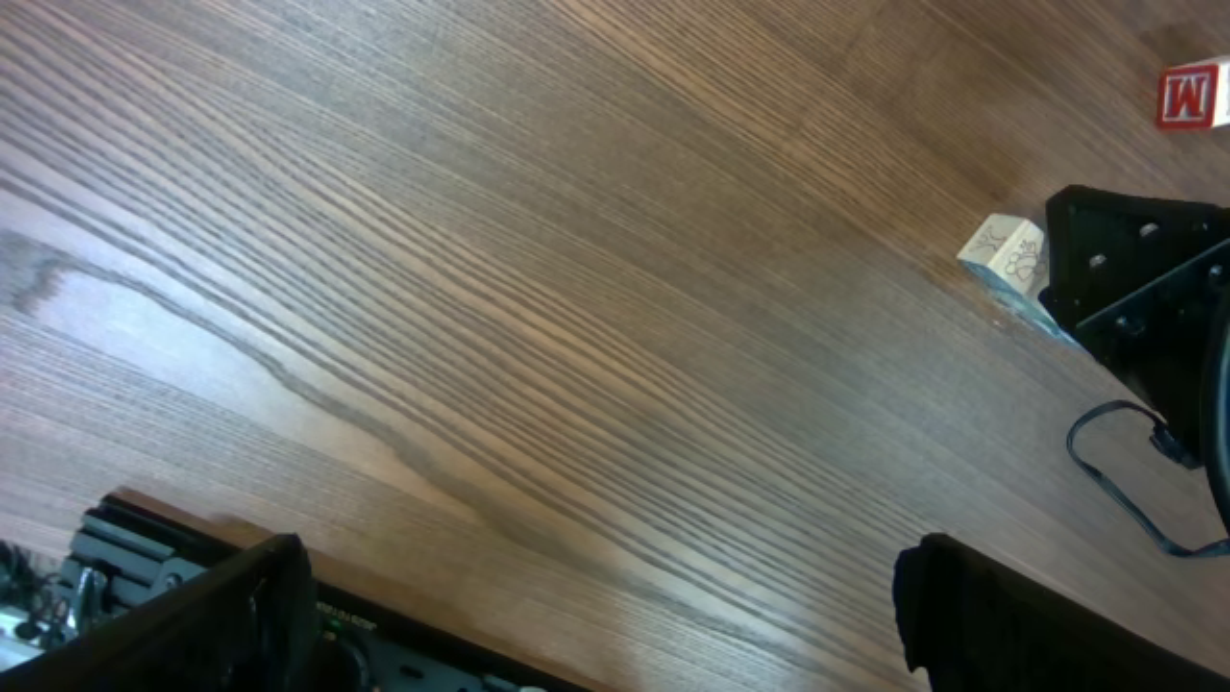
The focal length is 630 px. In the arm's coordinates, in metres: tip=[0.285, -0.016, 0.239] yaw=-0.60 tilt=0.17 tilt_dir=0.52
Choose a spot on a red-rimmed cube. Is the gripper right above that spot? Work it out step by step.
Red-rimmed cube: pixel (1194, 89)
Where the gripper would land: (578, 272)
Offset right in the image ≈ 0.312 m
Offset up in the image ≈ 0.096 m
Image right, in the arm's axes = (cos(yaw), sin(yaw)) = (cos(-0.60), sin(-0.60)) = (0.825, -0.565)
Image up, in the arm's axes = (-sin(yaw), cos(yaw)) = (0.565, 0.825)
Move = offset right × image right + offset up × image up = 0.312 × (0.825, -0.565) + 0.096 × (0.565, 0.825) = (0.312, -0.097) m
Goal = tip + move = (0.285, -0.016) + (0.312, -0.097) = (0.597, -0.113) m
Distance to move = √(0.312² + (-0.097)²) = 0.327 m
Lined up (within 0.02 m)? 0.327 ≥ 0.02, so no
